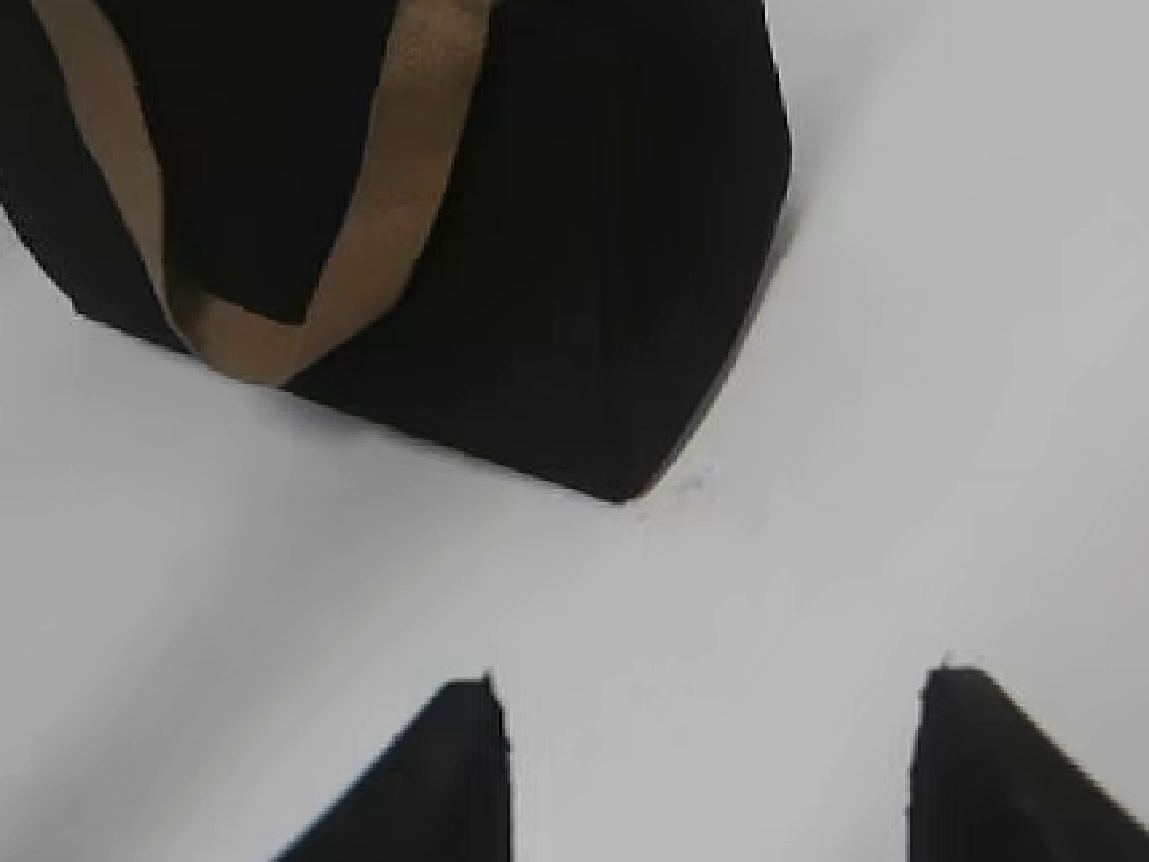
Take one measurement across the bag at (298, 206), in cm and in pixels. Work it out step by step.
Real span ≈ 27.8 cm
Endpoints: (4, 206), (779, 206)
Apparent span = 779 - 4 = 775 px
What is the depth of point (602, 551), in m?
0.487
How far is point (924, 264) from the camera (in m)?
0.533
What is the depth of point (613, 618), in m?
0.476
